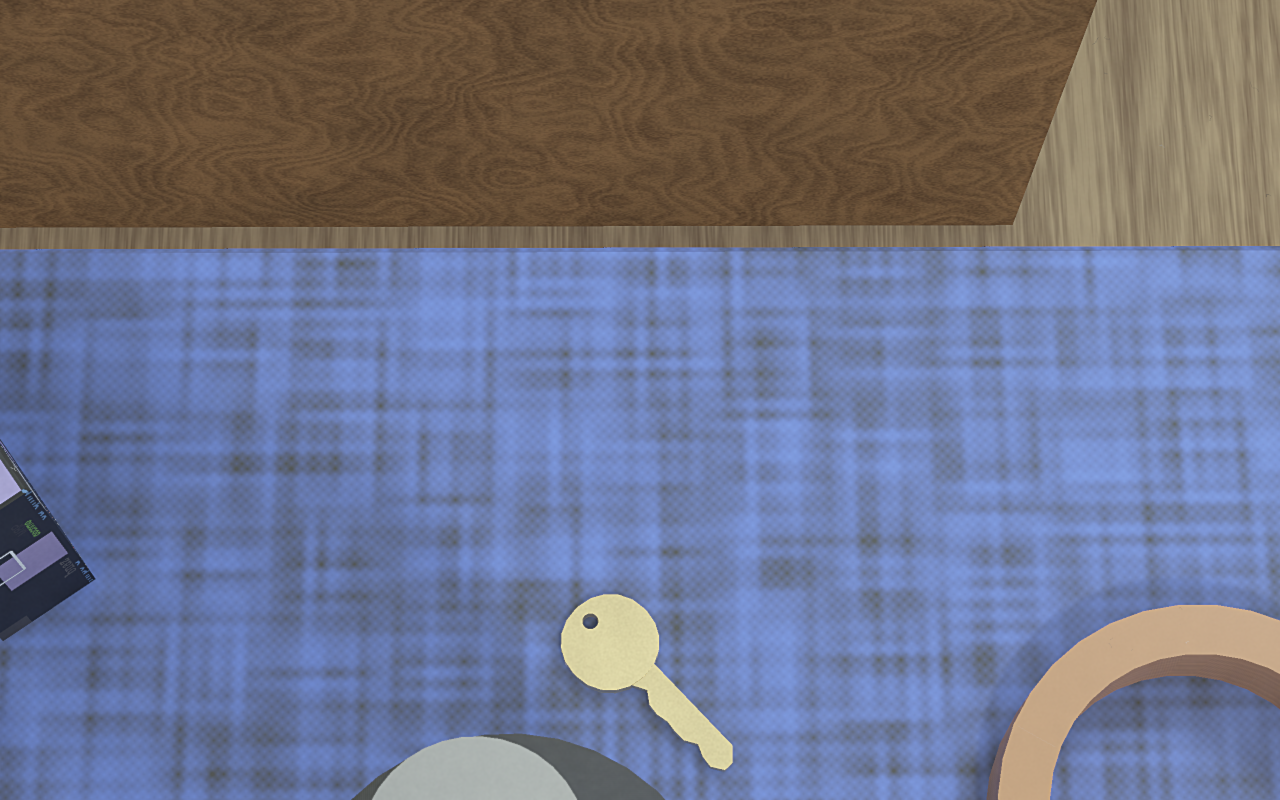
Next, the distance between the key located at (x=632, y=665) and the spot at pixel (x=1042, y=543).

The Euclidean distance from the key located at (x=632, y=665) to the spot at pixel (x=1042, y=543) measures 10.8 centimeters.

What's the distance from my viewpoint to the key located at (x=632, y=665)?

The key located at (x=632, y=665) is at a depth of 66.4 centimeters.

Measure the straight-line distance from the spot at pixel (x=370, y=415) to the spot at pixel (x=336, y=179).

The estimated distance from the spot at pixel (x=336, y=179) to the spot at pixel (x=370, y=415) is 90.0 centimeters.

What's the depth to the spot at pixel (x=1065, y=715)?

The camera is separated from the spot at pixel (x=1065, y=715) by 64.0 centimeters.

